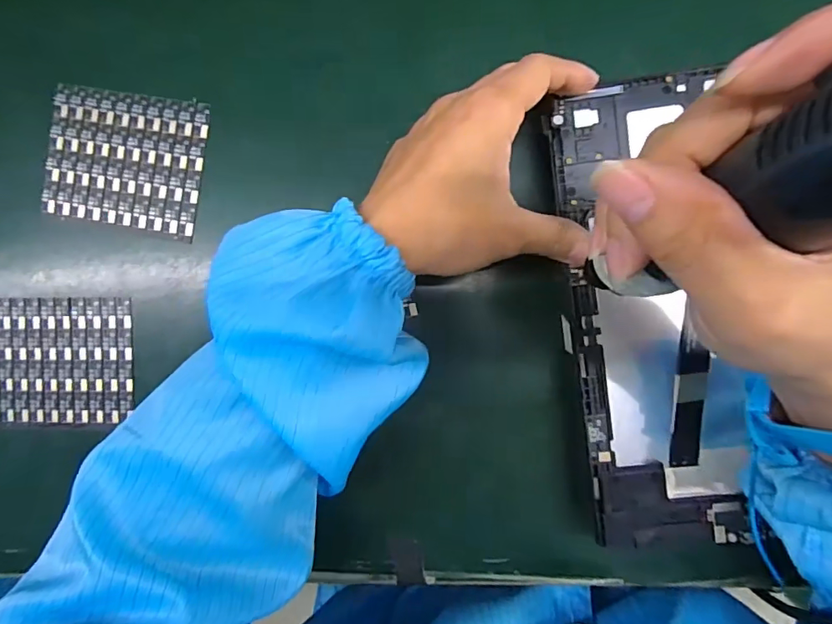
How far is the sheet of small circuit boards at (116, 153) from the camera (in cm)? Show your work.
Edge pixels: (47, 149), (203, 173)
Physical size ~ 9.5 cm
Size in pixels = sqrt((203 - 47)**2 + (173 - 149)**2) = 158 px
Focal length ~ 470 px
Depth = focal length * physical size / size in pixels = 470 * 9.5 / 158 = 28.3 cm
